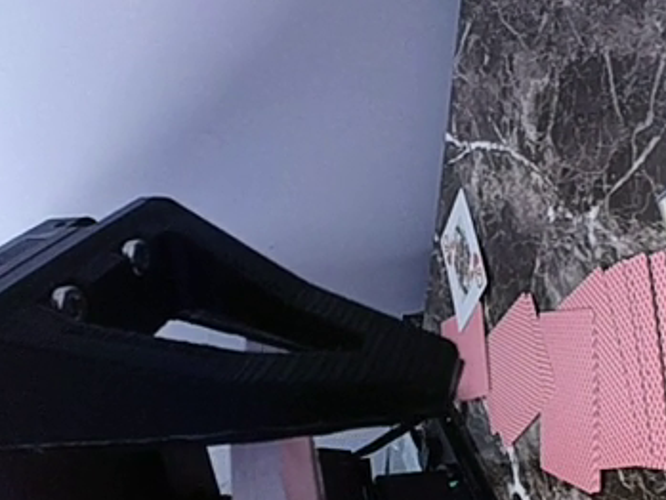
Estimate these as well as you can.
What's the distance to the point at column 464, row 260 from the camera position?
Roughly 46.3 cm
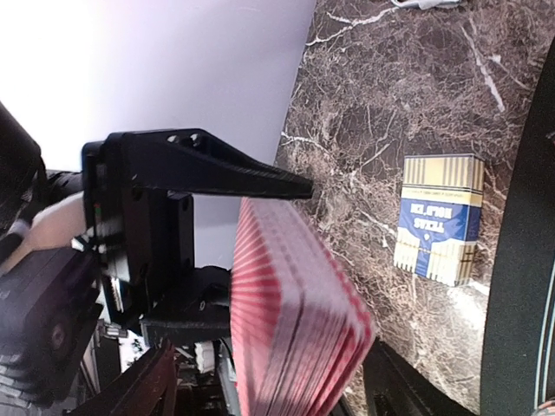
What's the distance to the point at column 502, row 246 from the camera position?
Roughly 15.2 cm
